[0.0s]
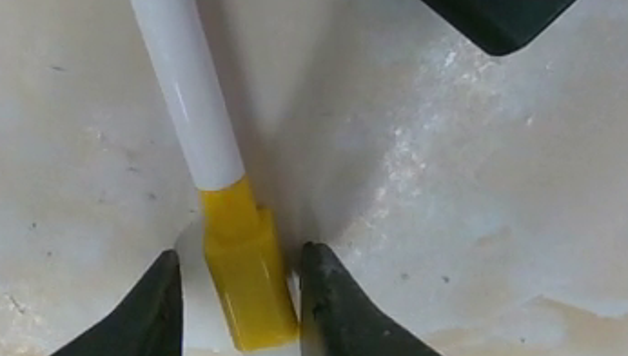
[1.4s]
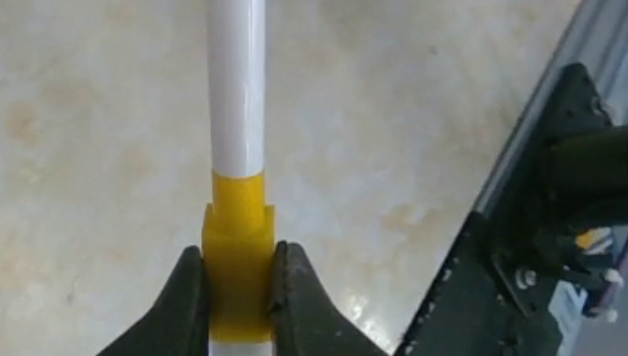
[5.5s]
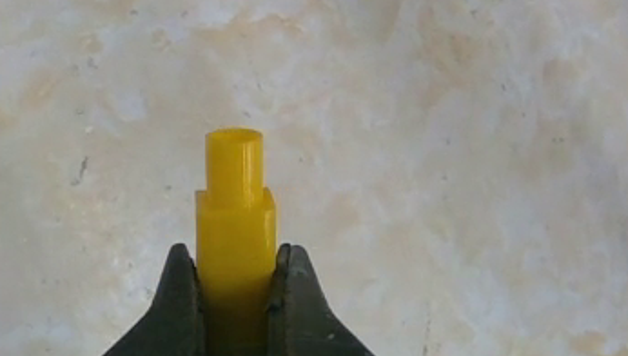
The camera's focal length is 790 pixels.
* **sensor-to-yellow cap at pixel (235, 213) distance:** 12.3 centimeters
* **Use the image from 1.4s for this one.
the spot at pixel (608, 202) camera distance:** 48.4 centimeters
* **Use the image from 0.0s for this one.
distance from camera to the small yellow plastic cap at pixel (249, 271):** 14.1 centimeters
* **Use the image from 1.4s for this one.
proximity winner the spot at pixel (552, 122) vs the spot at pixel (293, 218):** the spot at pixel (293, 218)
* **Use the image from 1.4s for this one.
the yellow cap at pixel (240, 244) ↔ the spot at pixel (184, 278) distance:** 1.4 centimeters
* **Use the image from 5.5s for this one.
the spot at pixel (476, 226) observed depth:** 38.4 centimeters
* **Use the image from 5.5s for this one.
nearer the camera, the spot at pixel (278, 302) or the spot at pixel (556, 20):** the spot at pixel (278, 302)
